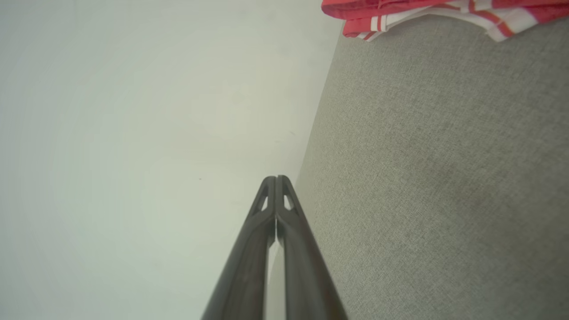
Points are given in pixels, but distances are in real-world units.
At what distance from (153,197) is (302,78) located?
0.55 meters

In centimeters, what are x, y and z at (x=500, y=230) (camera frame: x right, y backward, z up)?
(12.1, -11.7, -3.0)

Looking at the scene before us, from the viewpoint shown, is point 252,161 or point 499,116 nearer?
point 499,116

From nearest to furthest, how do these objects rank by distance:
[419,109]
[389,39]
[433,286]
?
[433,286] < [419,109] < [389,39]

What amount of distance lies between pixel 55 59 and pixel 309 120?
60.9cm

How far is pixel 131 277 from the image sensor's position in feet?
2.31

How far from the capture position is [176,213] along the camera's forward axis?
69.4 cm

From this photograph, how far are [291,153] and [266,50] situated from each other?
0.27 meters

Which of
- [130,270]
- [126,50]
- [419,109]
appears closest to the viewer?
[419,109]

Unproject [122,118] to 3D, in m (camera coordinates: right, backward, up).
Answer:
(-0.412, -0.549, 0.149)

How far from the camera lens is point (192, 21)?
1.539 ft

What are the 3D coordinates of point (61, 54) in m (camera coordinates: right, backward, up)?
(-0.505, -0.469, 0.279)

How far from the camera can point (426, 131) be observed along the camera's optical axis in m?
0.17

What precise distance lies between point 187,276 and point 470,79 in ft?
2.99

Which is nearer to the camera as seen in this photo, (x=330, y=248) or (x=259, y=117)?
(x=330, y=248)

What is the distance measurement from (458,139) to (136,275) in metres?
0.89

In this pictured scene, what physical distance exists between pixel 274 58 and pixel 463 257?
52.2 cm

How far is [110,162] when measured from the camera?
0.59 m

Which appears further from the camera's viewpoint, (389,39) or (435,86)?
(389,39)

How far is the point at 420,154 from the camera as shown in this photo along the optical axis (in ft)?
0.57

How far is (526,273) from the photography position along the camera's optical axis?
0.341ft

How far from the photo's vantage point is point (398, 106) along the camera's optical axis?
0.20m

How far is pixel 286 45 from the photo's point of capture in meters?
0.50
